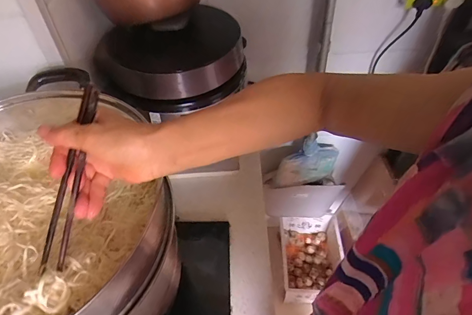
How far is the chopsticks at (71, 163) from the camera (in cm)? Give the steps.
Edge pixels: (85, 87), (44, 271)
True size ≈ 18.0 cm
Size in the image = √((85 - 44)² + (271 - 87)²) = 189 px
Focal length ≈ 330 px
Depth = focal length × true size / size in the image = 330 × 18.0 / 189 = 31.4 cm
